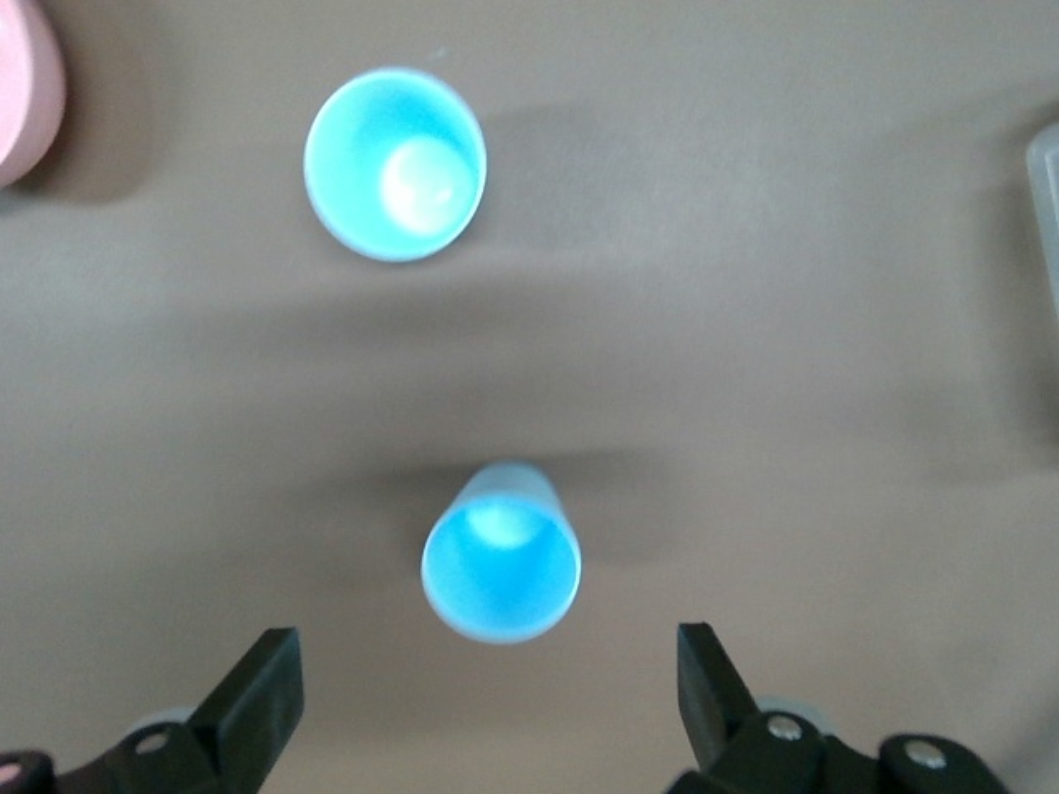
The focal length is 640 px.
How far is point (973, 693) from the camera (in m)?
0.415
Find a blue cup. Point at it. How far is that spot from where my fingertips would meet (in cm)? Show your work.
Where the fingertips would meet: at (491, 632), depth ~ 16.4 cm
Blue cup: at (394, 148), depth ~ 33.9 cm
Ahead = object depth - fingertip depth = 33.9 - 16.4 = 17.5 cm
Right of the fingertips ~ -6.3 cm
Down from the fingertips ~ -19.3 cm
Total distance = sqrt(ahead**2 + right**2 + down**2) = sqrt(17.5**2 + (-6.3)**2 + (-19.3)**2) = 26.8 cm
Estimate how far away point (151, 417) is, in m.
0.383
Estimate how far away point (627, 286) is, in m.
0.360
